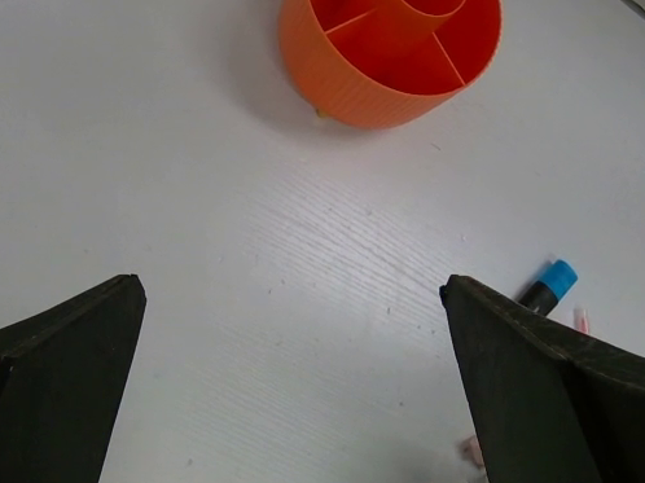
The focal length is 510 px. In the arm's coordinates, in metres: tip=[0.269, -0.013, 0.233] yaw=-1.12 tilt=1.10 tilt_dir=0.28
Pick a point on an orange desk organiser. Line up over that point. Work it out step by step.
Orange desk organiser: at (391, 21)
Going straight down, the gripper lands at: (207, 307)
Error right in the image ≈ 0.097 m
Error up in the image ≈ 0.174 m
Image right, in the arm's axes = (cos(yaw), sin(yaw)) = (cos(-1.12), sin(-1.12)) = (0.436, -0.900)
Image up, in the arm's axes = (-sin(yaw), cos(yaw)) = (0.900, 0.436)
Move = error right * image right + error up * image up = 0.097 * (0.436, -0.900) + 0.174 * (0.900, 0.436) = (0.199, -0.011) m
Target = tip + move = (0.269, -0.013) + (0.199, -0.011) = (0.468, -0.024) m
Length of the move = sqrt(0.199^2 + (-0.011)^2) = 0.199 m
Lined up before the move (within 0.02 m)? 0.199 >= 0.02, so no
